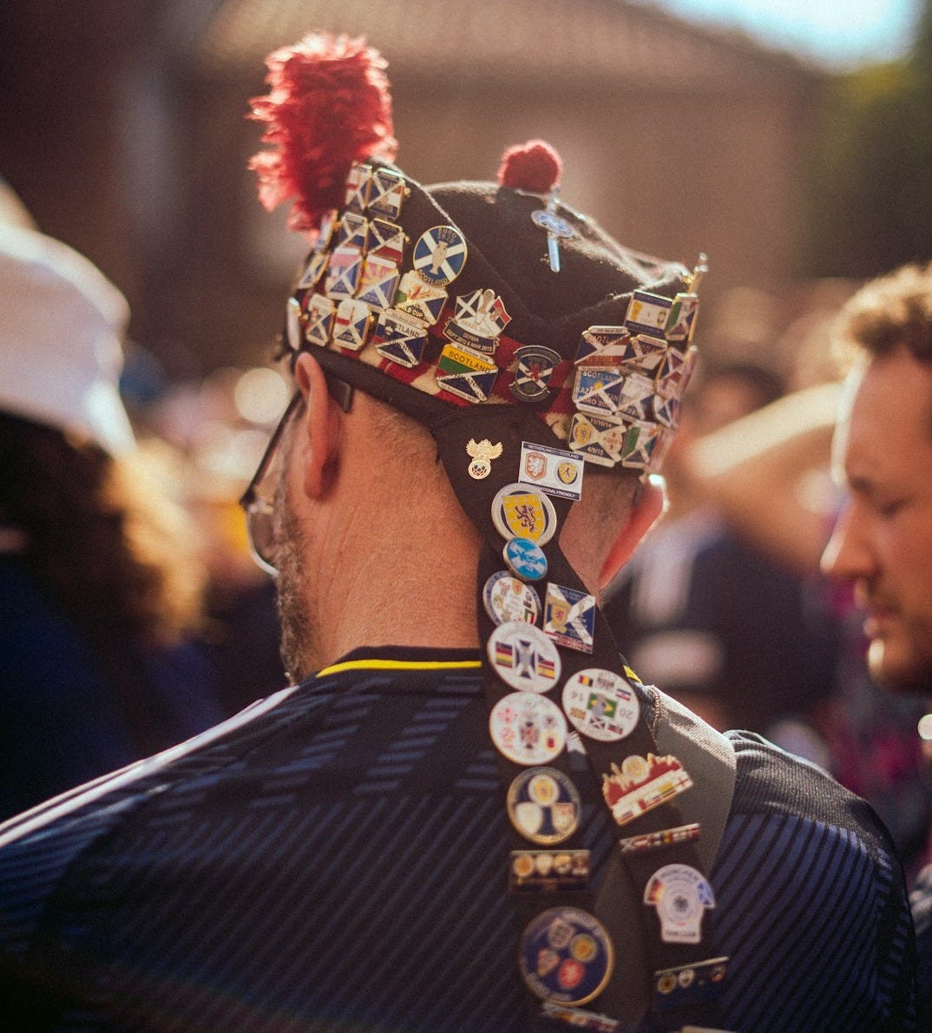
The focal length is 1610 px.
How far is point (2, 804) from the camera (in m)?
0.943
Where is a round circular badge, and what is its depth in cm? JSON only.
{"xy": [566, 956], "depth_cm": 64.5}
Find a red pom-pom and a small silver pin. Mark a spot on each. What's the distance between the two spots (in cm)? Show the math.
Red pom-pom: at (321, 122), depth ≈ 79.7 cm
Small silver pin: at (552, 228), depth ≈ 75.8 cm
Gap across the image ≈ 12.7 cm
Depth gap = 79.7 - 75.8 = 3.9 cm
Straight-line distance = √(gap across the image² + depth gap²) = √(12.7² + 3.9²) = 13.3 cm
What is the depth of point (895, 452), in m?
0.994
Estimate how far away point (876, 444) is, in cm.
100.2
